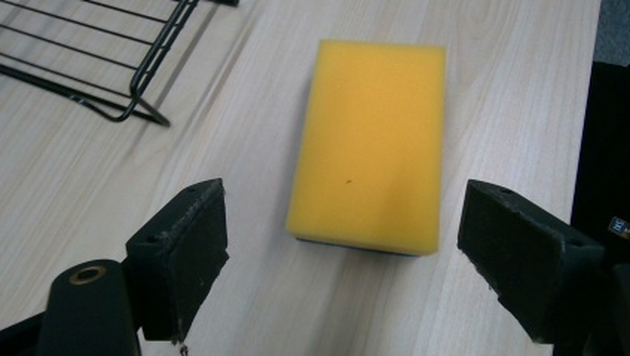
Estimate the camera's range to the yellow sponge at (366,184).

153 mm

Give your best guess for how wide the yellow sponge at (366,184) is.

68 mm

